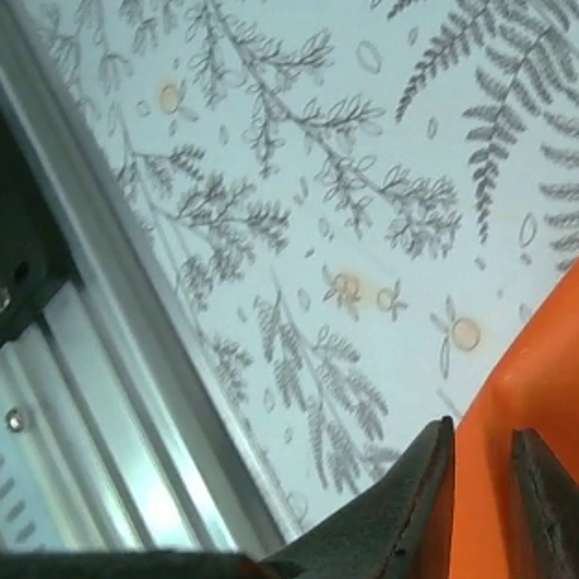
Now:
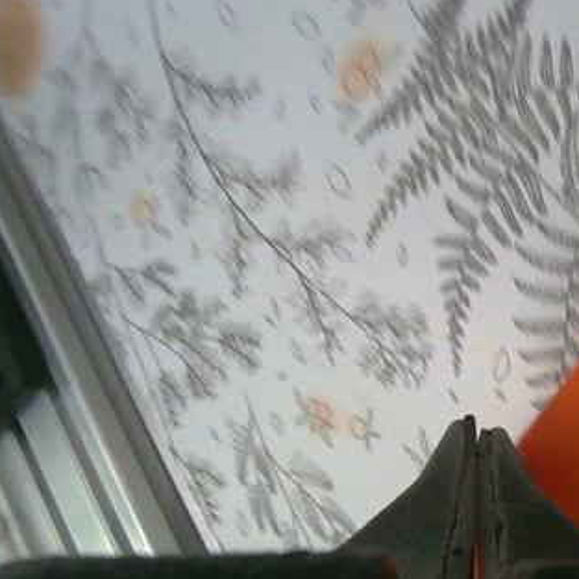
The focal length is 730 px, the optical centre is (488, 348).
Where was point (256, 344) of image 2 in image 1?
[283, 224]
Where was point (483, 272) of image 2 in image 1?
[512, 141]
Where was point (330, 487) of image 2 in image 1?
[356, 358]
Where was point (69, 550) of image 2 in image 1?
[95, 437]
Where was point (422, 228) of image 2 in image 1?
[452, 100]
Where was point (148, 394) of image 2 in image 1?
[175, 279]
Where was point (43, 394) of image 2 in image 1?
[69, 287]
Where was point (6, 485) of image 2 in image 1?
[32, 377]
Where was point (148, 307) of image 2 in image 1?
[175, 193]
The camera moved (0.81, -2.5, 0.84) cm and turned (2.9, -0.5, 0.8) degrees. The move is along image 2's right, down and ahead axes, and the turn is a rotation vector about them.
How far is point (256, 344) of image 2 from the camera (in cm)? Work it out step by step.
Match in image 1: (283, 224)
Lens distortion: small
Corrected for the turn = (283, 224) rotated by (-2.9, 0.5, -0.8) degrees = (290, 265)
Disparity in y = 265 − 344 = -79 px
Pixels from centre = 265 − 348 = -83 px
Depth = (focal length × move down − pixels from centre × move ahead) / disparity = (730 × (-2.5) − (-83) × 0.84) / (-79) = (-1825 − (-69.72)) / (-79) = -1755.28 / (-79) = 22.2 cm
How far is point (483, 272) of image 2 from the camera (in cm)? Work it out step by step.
Match in image 1: (512, 141)
Lens distortion: small
Corrected for the turn = (512, 141) rotated by (-2.9, 0.5, -0.8) degrees = (515, 180)
Disparity in y = 180 − 272 = -92 px
Pixels from centre = 180 − 348 = -168 px
Depth = (focal length × move down − pixels from centre × move ahead) / disparity = (730 × (-2.5) − (-168) × 0.84) / (-92) = (-1825 − (-141.12)) / (-92) = -1683.88 / (-92) = 18.3 cm
